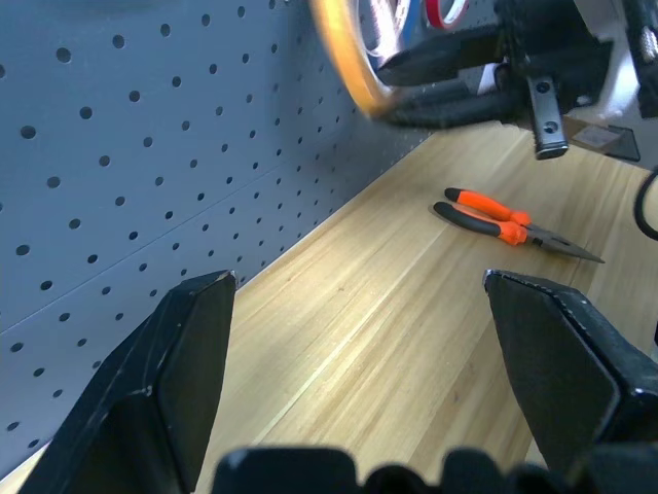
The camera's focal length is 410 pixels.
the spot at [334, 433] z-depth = 25.7cm
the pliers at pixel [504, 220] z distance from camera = 42.0cm
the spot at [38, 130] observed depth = 16.3cm
